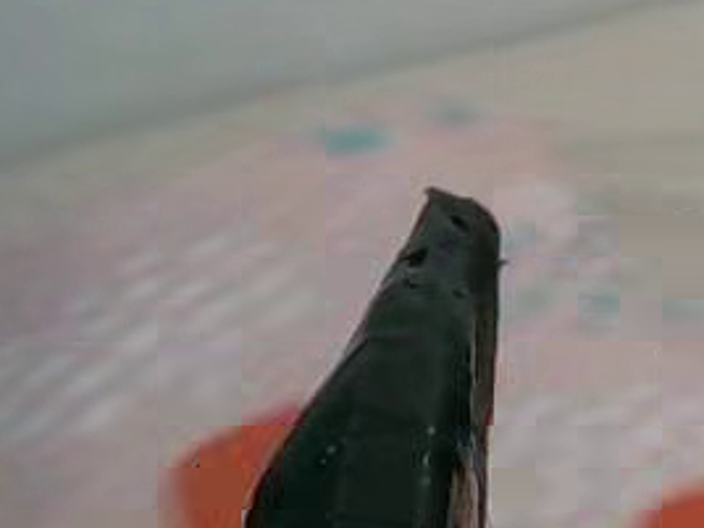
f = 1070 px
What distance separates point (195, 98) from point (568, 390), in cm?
Roughly 69.8 centimetres.
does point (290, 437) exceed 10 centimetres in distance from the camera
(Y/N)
N.
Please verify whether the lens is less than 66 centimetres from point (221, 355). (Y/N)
Y.
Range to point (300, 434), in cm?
Roughly 7.6 centimetres.
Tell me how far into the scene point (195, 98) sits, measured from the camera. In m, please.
Roughly 0.931 metres.
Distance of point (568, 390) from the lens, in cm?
Roughly 28.3 centimetres.
